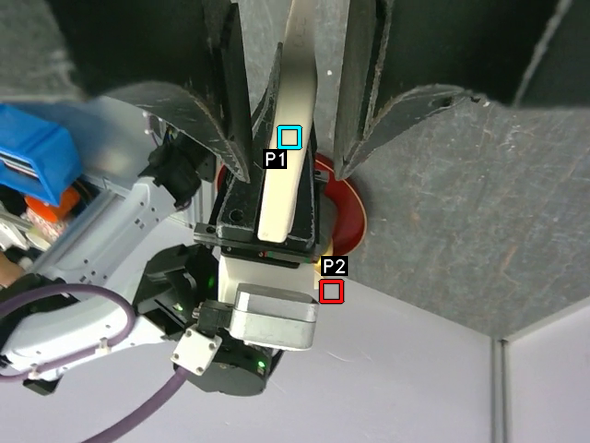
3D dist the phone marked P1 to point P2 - 78cm
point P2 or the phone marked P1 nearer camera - The phone marked P1
